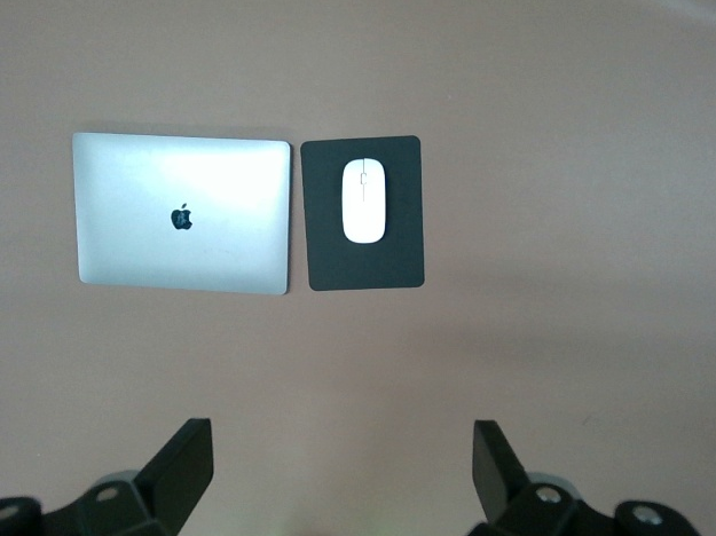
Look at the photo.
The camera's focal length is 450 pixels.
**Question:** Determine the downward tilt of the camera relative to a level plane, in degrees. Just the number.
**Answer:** 82

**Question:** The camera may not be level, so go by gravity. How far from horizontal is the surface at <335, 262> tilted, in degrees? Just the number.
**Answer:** 0

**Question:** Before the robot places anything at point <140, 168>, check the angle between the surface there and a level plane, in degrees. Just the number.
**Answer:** 2

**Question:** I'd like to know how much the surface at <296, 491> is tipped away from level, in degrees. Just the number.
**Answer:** 0

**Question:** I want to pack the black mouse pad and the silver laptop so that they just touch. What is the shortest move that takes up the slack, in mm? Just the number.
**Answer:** 15

